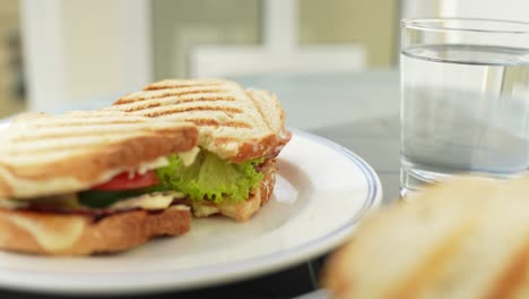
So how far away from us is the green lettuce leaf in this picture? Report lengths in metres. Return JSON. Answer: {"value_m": 0.704}
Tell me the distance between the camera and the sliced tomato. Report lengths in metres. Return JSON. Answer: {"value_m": 0.626}
